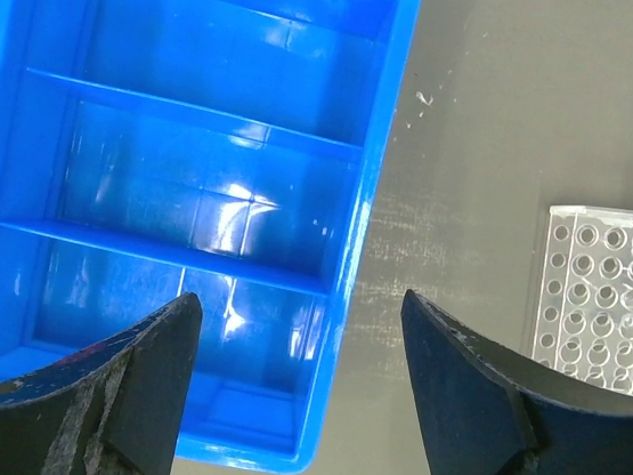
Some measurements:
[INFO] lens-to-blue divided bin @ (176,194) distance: 0.30 m.
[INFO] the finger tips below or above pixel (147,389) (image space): Above.
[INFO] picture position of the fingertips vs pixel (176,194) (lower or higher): Lower.
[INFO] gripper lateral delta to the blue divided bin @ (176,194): Left 0.09 m.
